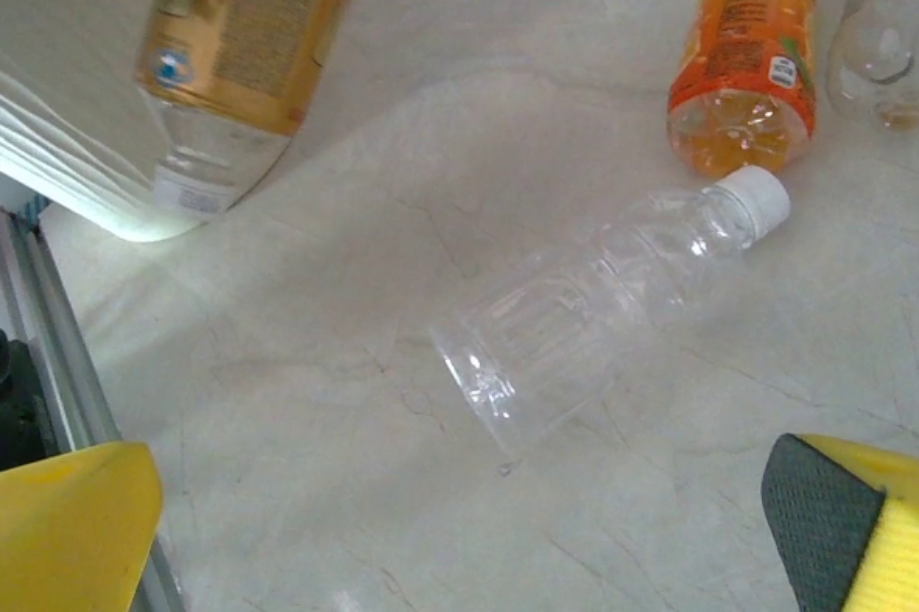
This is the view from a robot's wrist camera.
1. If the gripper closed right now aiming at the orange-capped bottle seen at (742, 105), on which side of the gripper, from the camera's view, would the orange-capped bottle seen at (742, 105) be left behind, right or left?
right
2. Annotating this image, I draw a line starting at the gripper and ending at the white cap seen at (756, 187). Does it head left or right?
right
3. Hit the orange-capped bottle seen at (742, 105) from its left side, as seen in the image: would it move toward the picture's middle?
no
